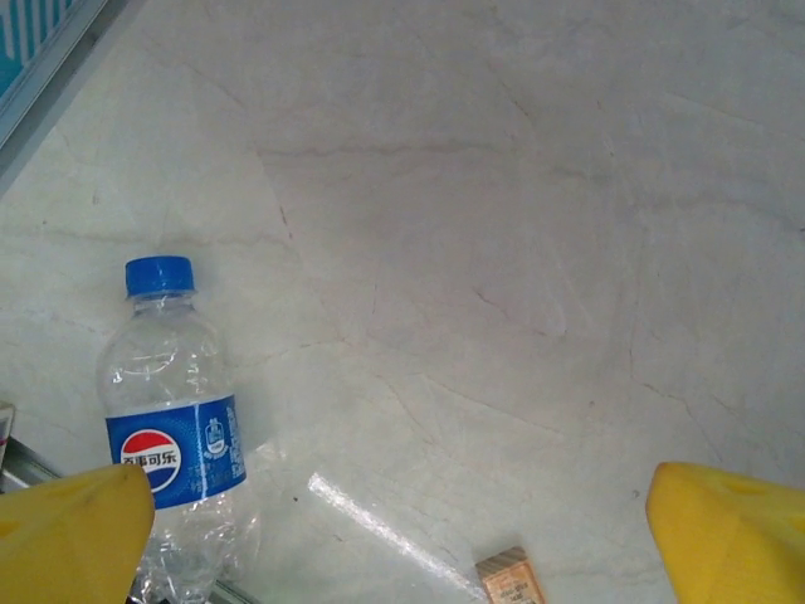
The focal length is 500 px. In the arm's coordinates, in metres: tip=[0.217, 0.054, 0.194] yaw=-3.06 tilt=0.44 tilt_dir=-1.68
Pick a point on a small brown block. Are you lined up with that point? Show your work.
Small brown block: pixel (508, 581)
Going straight down, the gripper lands at: (367, 360)
Error right in the picture: about 0.076 m
Error up in the picture: about -0.120 m
Picture right, in the arm's axes = (cos(yaw), sin(yaw)) = (cos(-3.06), sin(-3.06)) = (-0.997, -0.082)
Picture up, in the arm's axes = (-sin(yaw), cos(yaw)) = (0.082, -0.997)
Move = error right * picture right + error up * picture up = 0.076 * (-0.997, -0.082) + (-0.120) * (0.082, -0.997) = (-0.086, 0.113) m
New position = tip + move = (0.217, 0.054) + (-0.086, 0.113) = (0.131, 0.167) m
Distance to move = sqrt((-0.086)^2 + 0.113^2) = 0.142 m
Lined up (within 0.02 m)? 0.142 >= 0.02, so no
